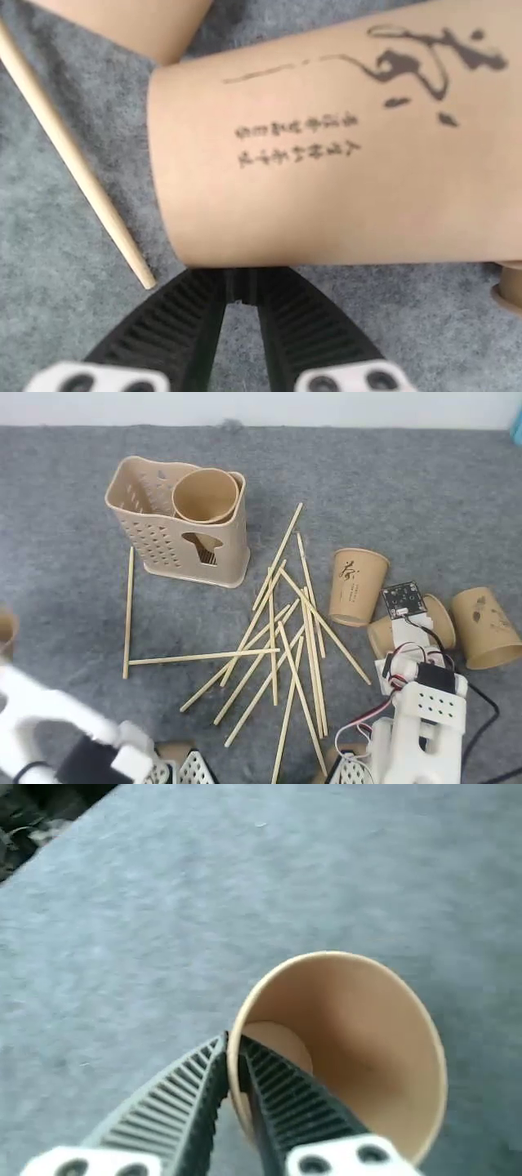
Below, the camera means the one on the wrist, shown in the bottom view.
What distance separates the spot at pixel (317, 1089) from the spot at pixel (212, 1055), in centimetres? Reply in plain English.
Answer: Looks like 3.2 cm.
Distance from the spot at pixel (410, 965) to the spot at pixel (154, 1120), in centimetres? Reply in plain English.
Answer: About 19.4 cm, straight-line.
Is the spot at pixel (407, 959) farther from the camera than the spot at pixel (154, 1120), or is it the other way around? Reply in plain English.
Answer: That would be the spot at pixel (407, 959).
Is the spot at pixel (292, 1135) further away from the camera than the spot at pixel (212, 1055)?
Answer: No.
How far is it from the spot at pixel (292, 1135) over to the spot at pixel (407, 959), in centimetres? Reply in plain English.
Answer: I get 17.9 cm.
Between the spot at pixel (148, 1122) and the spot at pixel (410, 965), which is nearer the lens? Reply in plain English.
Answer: The spot at pixel (148, 1122).
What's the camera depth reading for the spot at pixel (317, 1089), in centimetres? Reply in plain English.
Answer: Looks like 9.5 cm.
